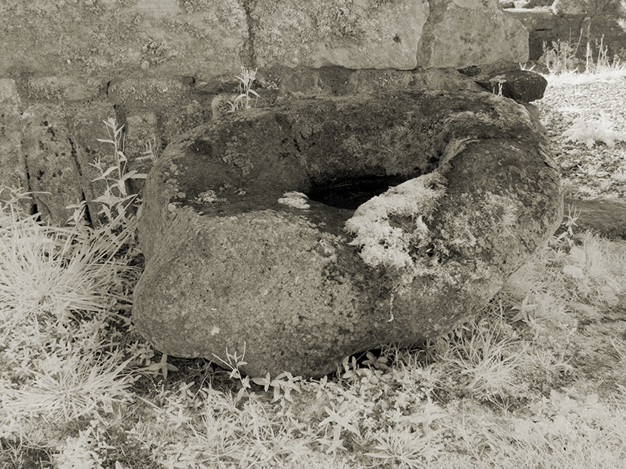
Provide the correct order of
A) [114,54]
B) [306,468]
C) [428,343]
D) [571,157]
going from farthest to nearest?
[571,157] → [114,54] → [428,343] → [306,468]

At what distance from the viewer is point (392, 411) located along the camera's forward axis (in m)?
1.83

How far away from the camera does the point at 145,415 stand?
72.7 inches

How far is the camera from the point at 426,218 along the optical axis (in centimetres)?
187

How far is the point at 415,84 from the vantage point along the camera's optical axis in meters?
2.91

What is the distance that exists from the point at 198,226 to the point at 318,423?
673 mm

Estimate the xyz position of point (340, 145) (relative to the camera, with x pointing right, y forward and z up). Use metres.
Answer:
(0.10, 2.32, 0.33)

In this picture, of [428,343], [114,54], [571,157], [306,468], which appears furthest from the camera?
[571,157]

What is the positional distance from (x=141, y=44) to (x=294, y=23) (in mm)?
659

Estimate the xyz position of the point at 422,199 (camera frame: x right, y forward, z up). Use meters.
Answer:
(0.34, 1.90, 0.11)

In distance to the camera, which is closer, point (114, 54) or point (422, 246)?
point (422, 246)

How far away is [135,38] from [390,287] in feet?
5.25

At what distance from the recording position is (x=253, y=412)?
1780 millimetres

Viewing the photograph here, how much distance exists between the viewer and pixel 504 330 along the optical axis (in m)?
2.21

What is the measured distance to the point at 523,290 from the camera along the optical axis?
7.99 ft

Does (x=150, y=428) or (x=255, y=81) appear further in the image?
(x=255, y=81)

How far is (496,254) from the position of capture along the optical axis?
1857 millimetres

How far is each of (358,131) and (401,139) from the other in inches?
6.4

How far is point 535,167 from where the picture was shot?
201cm

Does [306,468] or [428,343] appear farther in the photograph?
[428,343]

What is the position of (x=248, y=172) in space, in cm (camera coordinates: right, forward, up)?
(-22, 216, 22)

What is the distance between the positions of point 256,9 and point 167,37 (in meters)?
0.40

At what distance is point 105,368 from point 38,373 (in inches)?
8.1
